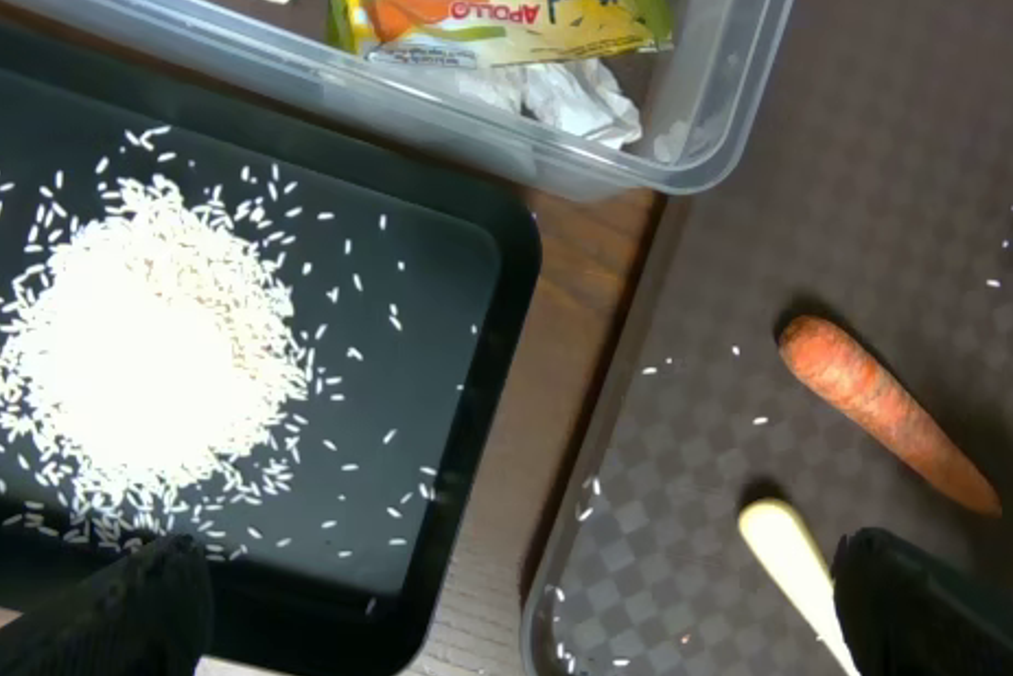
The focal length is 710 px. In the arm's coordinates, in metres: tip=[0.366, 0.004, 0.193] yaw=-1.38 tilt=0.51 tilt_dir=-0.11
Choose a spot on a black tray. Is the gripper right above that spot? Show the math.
Black tray: at (33, 106)
Spot straight below the gripper: (436, 412)
Offset right in the image ≈ -0.155 m
Offset up in the image ≈ 0.119 m
Image right, in the arm's axes = (cos(yaw), sin(yaw)) = (cos(-1.38), sin(-1.38)) = (0.190, -0.982)
Image up, in the arm's axes = (-sin(yaw), cos(yaw)) = (0.982, 0.190)
Move = offset right × image right + offset up × image up = -0.155 × (0.190, -0.982) + 0.119 × (0.982, 0.190) = (0.087, 0.175) m
Target = tip + move = (0.366, 0.004) + (0.087, 0.175) = (0.453, 0.179) m
Length of the move = √(0.087² + 0.175²) = 0.195 m
Lined up (within 0.02 m)? 0.195 ≥ 0.02, so no
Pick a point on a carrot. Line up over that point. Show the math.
Carrot: at (834, 368)
Spot straight below the gripper: (436, 412)
Offset right in the image ≈ 0.168 m
Offset up in the image ≈ 0.019 m
Image right, in the arm's axes = (cos(yaw), sin(yaw)) = (cos(-1.38), sin(-1.38)) = (0.190, -0.982)
Image up, in the arm's axes = (-sin(yaw), cos(yaw)) = (0.982, 0.190)
Move = offset right × image right + offset up × image up = 0.168 × (0.190, -0.982) + 0.019 × (0.982, 0.190) = (0.051, -0.161) m
Target = tip + move = (0.366, 0.004) + (0.051, -0.161) = (0.417, -0.157) m
Length of the move = √(0.051² + (-0.161)²) = 0.169 m
Already lined up (within 0.02 m)? 0.169 ≥ 0.02, so no
